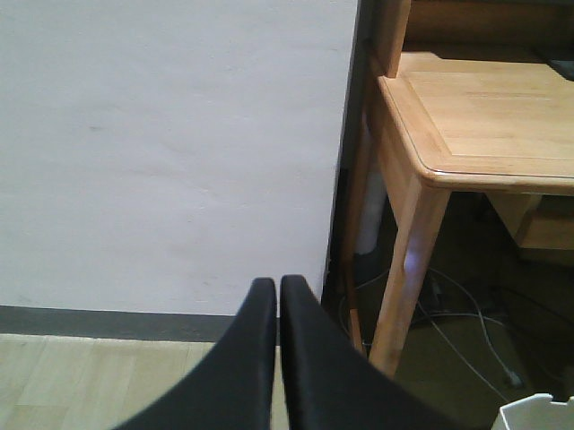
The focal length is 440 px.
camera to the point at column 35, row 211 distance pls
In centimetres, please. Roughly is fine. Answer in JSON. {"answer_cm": 95}
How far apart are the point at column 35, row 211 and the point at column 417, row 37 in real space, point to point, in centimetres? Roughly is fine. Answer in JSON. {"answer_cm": 88}
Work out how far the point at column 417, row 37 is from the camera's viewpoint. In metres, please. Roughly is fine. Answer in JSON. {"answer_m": 0.93}
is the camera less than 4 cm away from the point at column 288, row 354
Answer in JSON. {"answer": false}
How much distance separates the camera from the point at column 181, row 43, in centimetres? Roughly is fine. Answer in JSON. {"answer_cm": 73}
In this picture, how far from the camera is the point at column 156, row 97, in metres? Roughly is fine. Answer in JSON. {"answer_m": 0.79}
